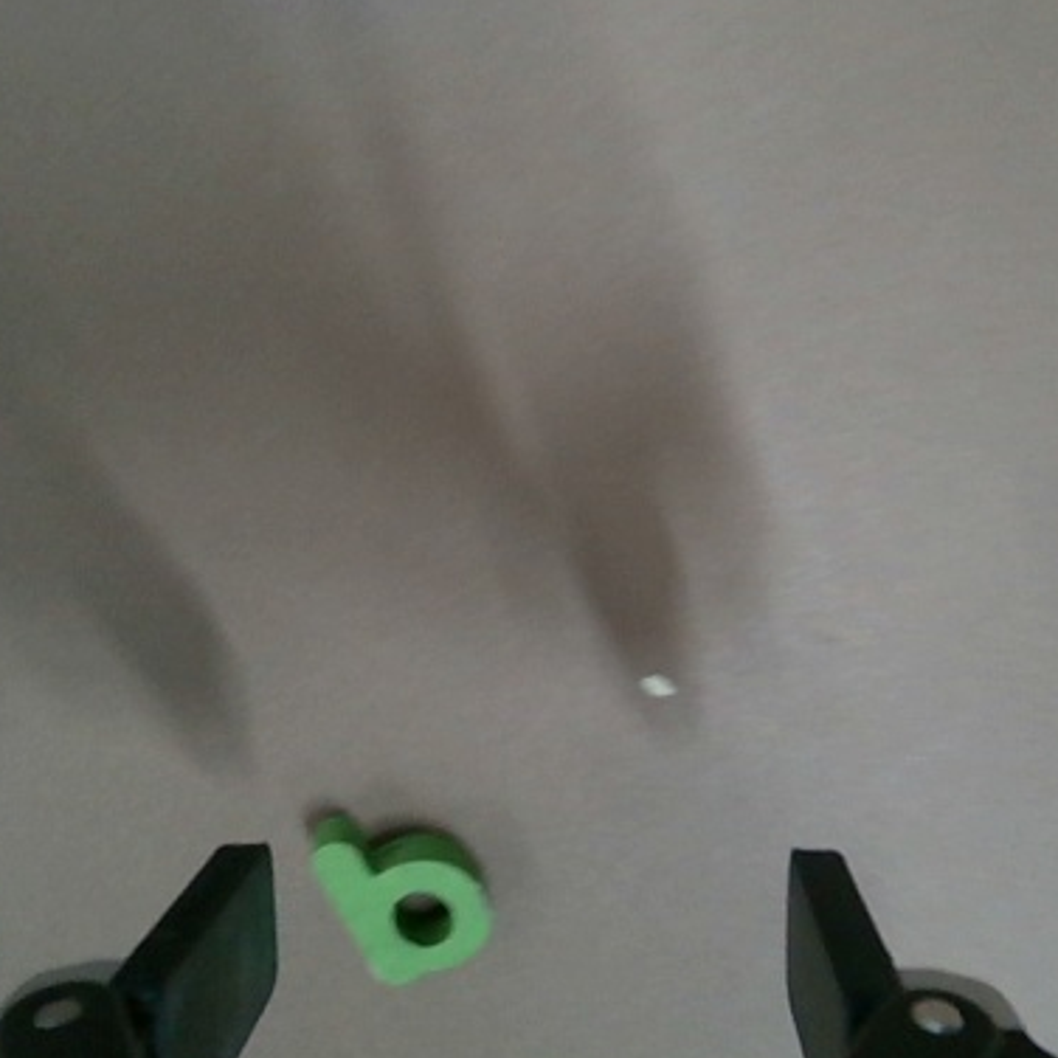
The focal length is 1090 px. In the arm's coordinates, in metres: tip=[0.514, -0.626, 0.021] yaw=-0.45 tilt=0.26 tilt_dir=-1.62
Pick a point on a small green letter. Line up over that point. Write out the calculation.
Small green letter: pixel (409, 899)
Where the gripper would land: (521, 821)
Gap right in the image ≈ -0.020 m
Gap up in the image ≈ -0.014 m
Image right, in the arm's axes = (cos(yaw), sin(yaw)) = (cos(-0.45), sin(-0.45)) = (0.900, -0.435)
Image up, in the arm's axes = (-sin(yaw), cos(yaw)) = (0.435, 0.900)
Move = gap right × image right + gap up × image up = -0.020 × (0.900, -0.435) + (-0.014) × (0.435, 0.900) = (-0.024, -0.004) m
Goal = tip + move = (0.514, -0.626) + (-0.024, -0.004) = (0.490, -0.630) m
Distance to move = √((-0.024)² + (-0.004)²) = 0.024 m
Lined up before moving (within 0.02 m)? 0.024 ≥ 0.02, so no
